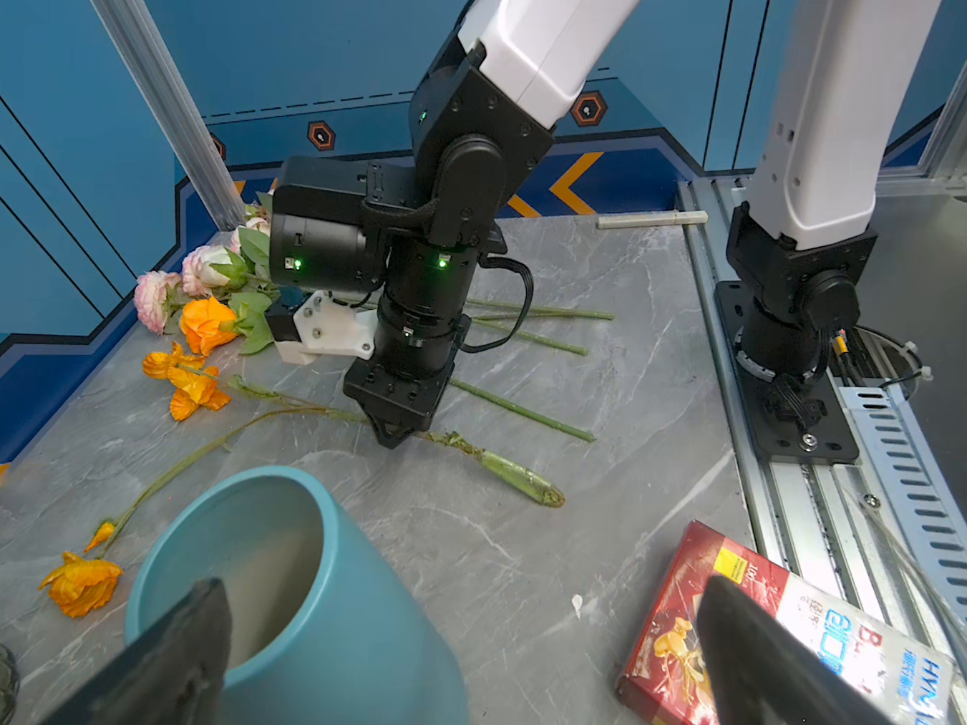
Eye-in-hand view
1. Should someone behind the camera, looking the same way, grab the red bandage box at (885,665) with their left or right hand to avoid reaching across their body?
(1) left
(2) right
2
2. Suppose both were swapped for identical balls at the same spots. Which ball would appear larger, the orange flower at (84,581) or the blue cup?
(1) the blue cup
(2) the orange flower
1
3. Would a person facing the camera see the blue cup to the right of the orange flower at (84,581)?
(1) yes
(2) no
2
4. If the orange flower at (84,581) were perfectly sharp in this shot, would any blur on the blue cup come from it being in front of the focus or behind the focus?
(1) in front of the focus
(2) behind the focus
1
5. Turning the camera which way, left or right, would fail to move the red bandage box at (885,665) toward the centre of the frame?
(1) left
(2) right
1
